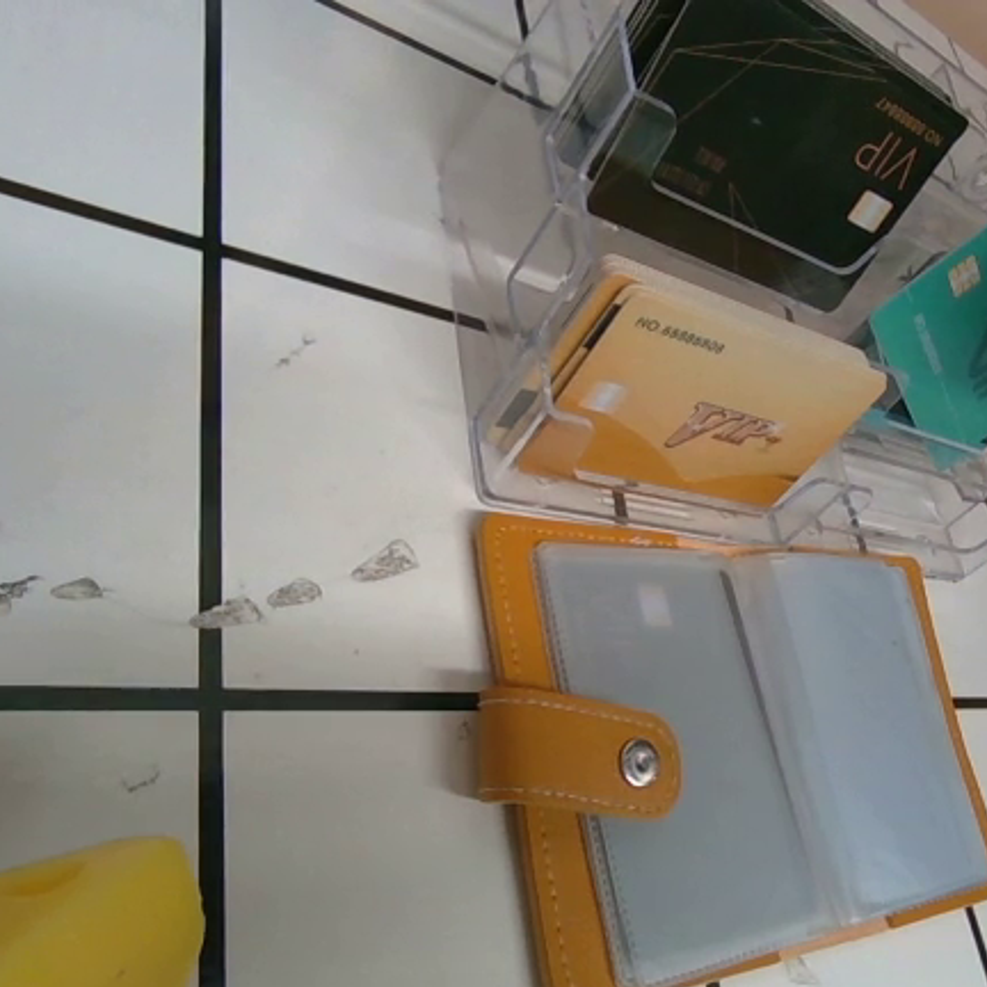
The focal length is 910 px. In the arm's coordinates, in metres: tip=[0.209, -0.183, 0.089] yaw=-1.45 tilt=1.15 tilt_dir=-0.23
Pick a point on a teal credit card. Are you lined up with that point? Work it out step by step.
Teal credit card: pixel (981, 341)
Spot straight below the gripper: (339, 971)
Gap right in the picture ≈ 0.132 m
Gap up in the picture ≈ 0.169 m
Picture right, in the arm's axes = (cos(yaw), sin(yaw)) = (cos(-1.45), sin(-1.45)) = (0.121, -0.993)
Picture up, in the arm's axes = (-sin(yaw), cos(yaw)) = (0.993, 0.121)
Move = gap right × picture right + gap up × picture up = 0.132 × (0.121, -0.993) + 0.169 × (0.993, 0.121) = (0.184, -0.111) m
Target = tip + move = (0.209, -0.183) + (0.184, -0.111) = (0.393, -0.294) m
Length of the move = √(0.184² + (-0.111)²) = 0.215 m
Lined up (within 0.02 m)? 0.215 ≥ 0.02, so no
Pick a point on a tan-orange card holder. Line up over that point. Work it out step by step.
Tan-orange card holder: pixel (554, 748)
Spot straight below the gripper: (339, 971)
Gap right in the picture ≈ 0.028 m
Gap up in the picture ≈ 0.039 m
Picture right, in the arm's axes = (cos(yaw), sin(yaw)) = (cos(-1.45), sin(-1.45)) = (0.121, -0.993)
Picture up, in the arm's axes = (-sin(yaw), cos(yaw)) = (0.993, 0.121)
Move = gap right × picture right + gap up × picture up = 0.028 × (0.121, -0.993) + 0.039 × (0.993, 0.121) = (0.042, -0.023) m
Target = tip + move = (0.209, -0.183) + (0.042, -0.023) = (0.251, -0.206) m
Length of the move = √(0.042² + (-0.023)²) = 0.048 m
Lined up before moving (within 0.02 m)? 0.048 ≥ 0.02, so no
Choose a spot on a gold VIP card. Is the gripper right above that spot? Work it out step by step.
Gold VIP card: pixel (686, 389)
Spot straight below the gripper: (339, 971)
Gap right in the picture ≈ 0.046 m
Gap up in the picture ≈ 0.124 m
Picture right, in the arm's axes = (cos(yaw), sin(yaw)) = (cos(-1.45), sin(-1.45)) = (0.121, -0.993)
Picture up, in the arm's axes = (-sin(yaw), cos(yaw)) = (0.993, 0.121)
Move = gap right × picture right + gap up × picture up = 0.046 × (0.121, -0.993) + 0.124 × (0.993, 0.121) = (0.129, -0.031) m
Target = tip + move = (0.209, -0.183) + (0.129, -0.031) = (0.338, -0.214) m
Length of the move = √(0.129² + (-0.031)²) = 0.133 m
Lined up (within 0.02 m)? 0.133 ≥ 0.02, so no
